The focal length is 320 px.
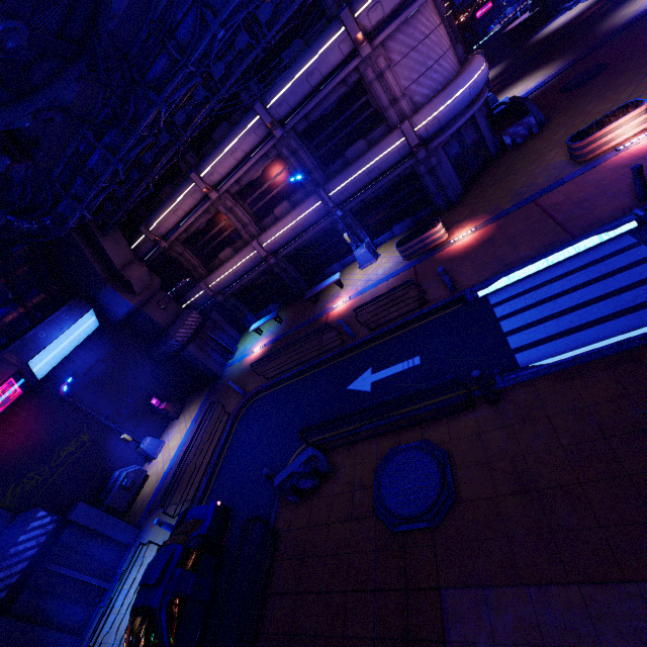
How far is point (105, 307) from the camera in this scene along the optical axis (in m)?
19.0

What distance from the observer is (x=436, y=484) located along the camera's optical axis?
711 centimetres

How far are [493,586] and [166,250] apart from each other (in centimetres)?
2222

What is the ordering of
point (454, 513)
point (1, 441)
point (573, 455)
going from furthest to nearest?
point (1, 441) > point (454, 513) > point (573, 455)

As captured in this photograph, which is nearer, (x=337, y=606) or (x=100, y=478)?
(x=337, y=606)

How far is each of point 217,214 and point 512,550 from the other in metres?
19.8

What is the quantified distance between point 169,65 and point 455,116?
39.4ft

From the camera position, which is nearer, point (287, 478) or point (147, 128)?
point (287, 478)

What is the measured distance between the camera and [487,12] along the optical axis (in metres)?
53.0

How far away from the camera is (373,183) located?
16359mm

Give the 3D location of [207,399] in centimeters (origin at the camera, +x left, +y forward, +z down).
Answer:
(691, 1931, 456)

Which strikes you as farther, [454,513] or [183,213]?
[183,213]

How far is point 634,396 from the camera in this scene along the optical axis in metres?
6.04

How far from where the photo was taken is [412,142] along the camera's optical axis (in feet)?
47.7

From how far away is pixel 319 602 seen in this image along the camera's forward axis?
7.05 meters

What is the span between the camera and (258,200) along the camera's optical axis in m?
18.6

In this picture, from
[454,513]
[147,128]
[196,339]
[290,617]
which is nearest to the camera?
[454,513]

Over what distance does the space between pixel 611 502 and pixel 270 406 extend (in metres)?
11.7

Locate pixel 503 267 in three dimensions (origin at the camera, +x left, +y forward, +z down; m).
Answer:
(-6.04, 10.84, -1.88)

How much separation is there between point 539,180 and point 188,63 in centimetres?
1318

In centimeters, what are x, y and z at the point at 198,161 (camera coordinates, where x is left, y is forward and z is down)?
(665, 1722, -864)

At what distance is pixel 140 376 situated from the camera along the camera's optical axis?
2045 centimetres

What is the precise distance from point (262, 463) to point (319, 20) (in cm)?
1789
